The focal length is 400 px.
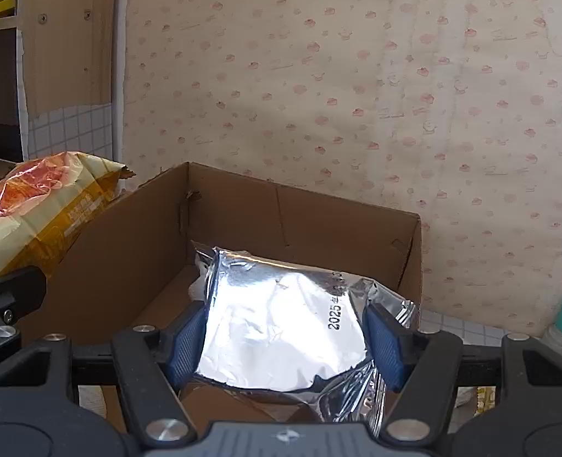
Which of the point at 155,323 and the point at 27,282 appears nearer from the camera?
the point at 27,282

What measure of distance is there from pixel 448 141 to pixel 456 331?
19.9 cm

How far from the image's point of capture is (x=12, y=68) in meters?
0.485

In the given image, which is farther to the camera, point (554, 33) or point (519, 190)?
point (519, 190)

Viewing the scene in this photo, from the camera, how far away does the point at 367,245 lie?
0.362 meters

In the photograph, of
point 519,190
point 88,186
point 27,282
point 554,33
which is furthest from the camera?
point 519,190

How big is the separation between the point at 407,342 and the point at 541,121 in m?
0.304

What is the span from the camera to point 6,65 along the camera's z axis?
18.56 inches

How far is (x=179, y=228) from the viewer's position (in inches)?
15.92

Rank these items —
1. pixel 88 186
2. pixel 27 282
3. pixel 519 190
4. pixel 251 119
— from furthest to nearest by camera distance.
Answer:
pixel 251 119, pixel 519 190, pixel 88 186, pixel 27 282

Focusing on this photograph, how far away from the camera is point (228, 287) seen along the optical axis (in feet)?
0.449

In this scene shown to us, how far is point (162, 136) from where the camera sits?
45.5 cm

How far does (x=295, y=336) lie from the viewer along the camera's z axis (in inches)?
5.02

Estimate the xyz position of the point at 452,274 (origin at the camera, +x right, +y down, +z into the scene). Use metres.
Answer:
(0.177, 0.048, 0.397)

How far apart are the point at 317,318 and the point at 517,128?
0.952ft

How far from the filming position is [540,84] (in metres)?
0.286

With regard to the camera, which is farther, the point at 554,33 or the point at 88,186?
the point at 554,33

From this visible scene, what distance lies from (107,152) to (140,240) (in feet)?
0.663

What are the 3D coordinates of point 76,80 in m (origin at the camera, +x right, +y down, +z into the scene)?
(-0.230, -0.163, 0.398)

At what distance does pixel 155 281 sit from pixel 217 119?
7.03 inches

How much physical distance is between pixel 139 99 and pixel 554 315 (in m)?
0.530

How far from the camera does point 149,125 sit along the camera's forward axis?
456 mm

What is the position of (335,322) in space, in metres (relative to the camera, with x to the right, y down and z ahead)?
(0.018, 0.031, 0.132)
